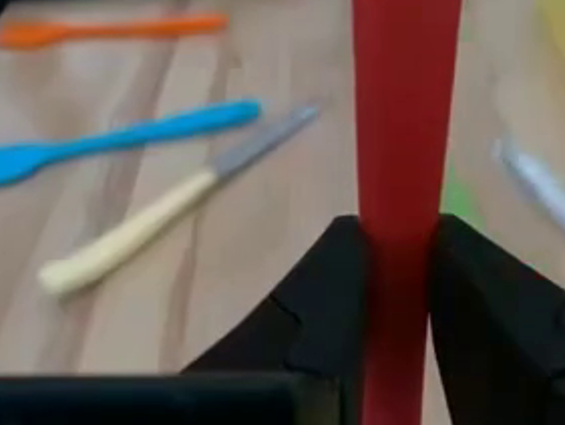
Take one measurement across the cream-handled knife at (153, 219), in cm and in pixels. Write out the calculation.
Real span ≈ 19.3 cm
Opposite edges: (46, 288), (317, 116)
Apparent span = √((317 − 46)² + (288 − 116)²) = 321 px
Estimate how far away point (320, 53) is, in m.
0.498
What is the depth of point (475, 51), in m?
0.481
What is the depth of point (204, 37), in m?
0.535
